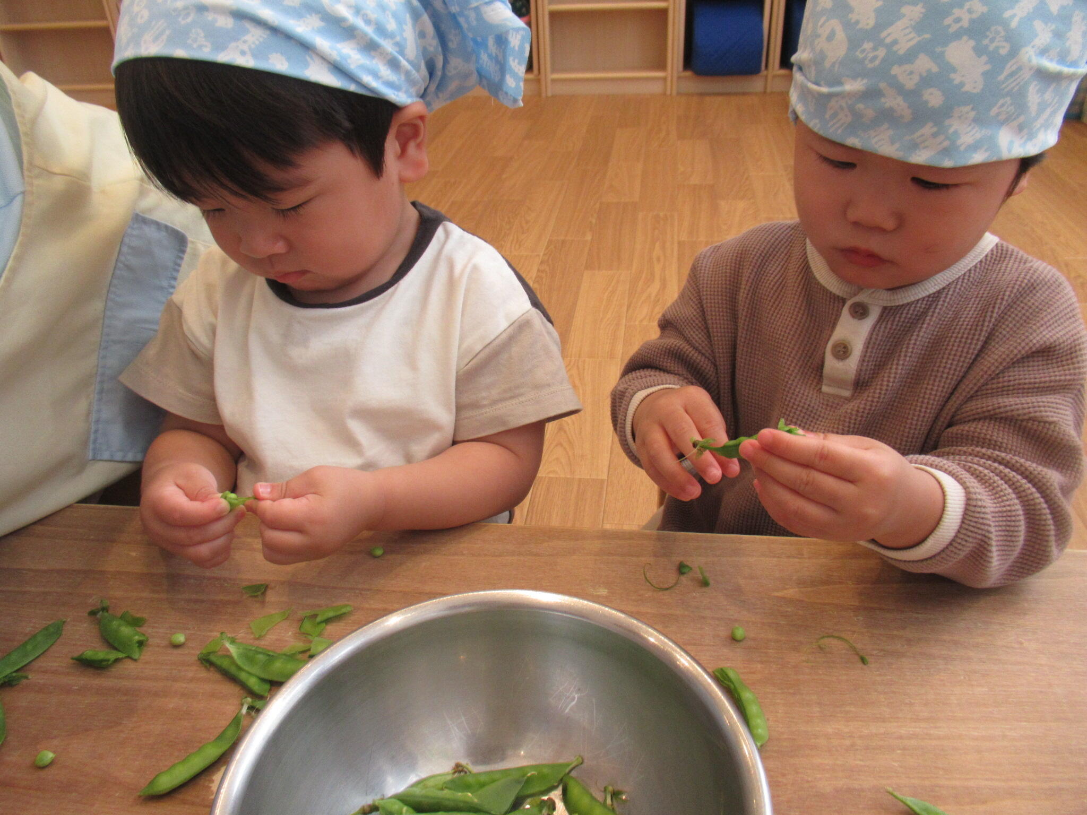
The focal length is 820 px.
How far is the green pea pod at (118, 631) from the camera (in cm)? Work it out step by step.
Edge pixels: (95, 615), (145, 643)
Actual size ~ 4.8 cm
Size in pixels = sqrt((145 - 95)**2 + (643 - 615)**2) = 57 px
Distance from the camera = focal length * actual size / size in pixels = 820 * 4.8 / 57 = 69.1 cm
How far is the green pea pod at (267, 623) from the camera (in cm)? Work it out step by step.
Edge pixels: (252, 632), (290, 611)
Actual size ~ 3.7 cm
Size in pixels = sqrt((290 - 252)**2 + (632 - 611)**2) = 43 px
Distance from the camera = focal length * actual size / size in pixels = 820 * 3.7 / 43 = 70.6 cm
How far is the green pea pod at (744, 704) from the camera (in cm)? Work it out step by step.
Edge pixels: (723, 667), (767, 740)
Actual size ~ 6.3 cm
Size in pixels = sqrt((767 - 723)**2 + (740 - 667)**2) = 85 px
Distance from the camera = focal length * actual size / size in pixels = 820 * 6.3 / 85 = 60.8 cm
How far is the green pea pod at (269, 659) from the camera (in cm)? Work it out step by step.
Edge pixels: (224, 642), (304, 665)
Actual size ~ 6.7 cm
Size in pixels = sqrt((304 - 224)**2 + (665 - 642)**2) = 83 px
Distance from the camera = focal length * actual size / size in pixels = 820 * 6.7 / 83 = 66.2 cm
